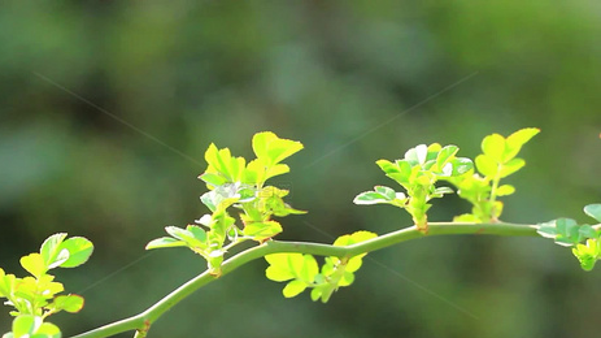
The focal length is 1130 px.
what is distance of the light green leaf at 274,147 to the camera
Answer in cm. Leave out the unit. 33.8
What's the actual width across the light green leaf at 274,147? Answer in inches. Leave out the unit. 0.4
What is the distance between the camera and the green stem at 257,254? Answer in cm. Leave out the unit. 32.2
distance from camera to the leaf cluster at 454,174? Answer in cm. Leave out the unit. 32.7
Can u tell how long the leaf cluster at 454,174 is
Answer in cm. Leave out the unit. 5.4
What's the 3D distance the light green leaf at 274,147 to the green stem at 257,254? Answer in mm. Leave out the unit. 35
